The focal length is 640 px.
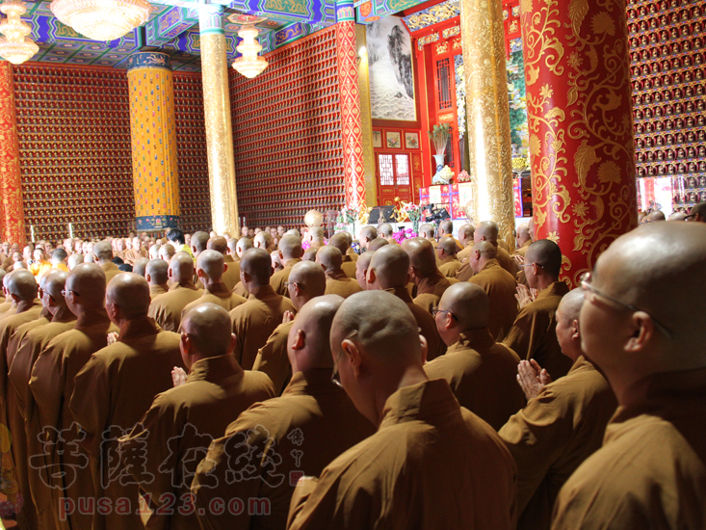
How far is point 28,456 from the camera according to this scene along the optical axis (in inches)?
149

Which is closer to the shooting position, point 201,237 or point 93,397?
point 93,397

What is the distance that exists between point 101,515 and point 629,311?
274 cm

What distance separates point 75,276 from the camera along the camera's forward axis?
3366 mm

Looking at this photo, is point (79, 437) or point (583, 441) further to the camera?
point (79, 437)

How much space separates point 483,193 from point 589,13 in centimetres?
483

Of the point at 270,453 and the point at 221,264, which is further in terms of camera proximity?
the point at 221,264

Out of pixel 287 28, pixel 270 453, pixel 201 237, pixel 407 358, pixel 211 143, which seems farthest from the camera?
pixel 287 28

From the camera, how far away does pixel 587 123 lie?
3.21 m

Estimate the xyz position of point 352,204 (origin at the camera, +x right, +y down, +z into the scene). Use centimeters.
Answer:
(-2, -142, 1515)

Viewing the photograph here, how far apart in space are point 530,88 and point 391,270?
48.4 inches

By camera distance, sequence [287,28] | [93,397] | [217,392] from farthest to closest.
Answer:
[287,28], [93,397], [217,392]

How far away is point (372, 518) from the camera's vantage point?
49.4 inches

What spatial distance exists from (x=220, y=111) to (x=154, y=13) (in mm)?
4018

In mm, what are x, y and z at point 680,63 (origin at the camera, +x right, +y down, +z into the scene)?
(5736, -3535, 11317)

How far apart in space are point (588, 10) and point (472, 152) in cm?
492

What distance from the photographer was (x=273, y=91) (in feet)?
59.4

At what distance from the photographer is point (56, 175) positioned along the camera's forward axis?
18.3 m

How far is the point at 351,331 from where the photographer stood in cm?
148

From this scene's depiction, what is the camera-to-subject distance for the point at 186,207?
19603mm

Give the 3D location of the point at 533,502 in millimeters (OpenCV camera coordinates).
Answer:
(613, 808, 2194)

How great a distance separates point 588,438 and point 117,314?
208cm

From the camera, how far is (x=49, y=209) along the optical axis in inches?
714
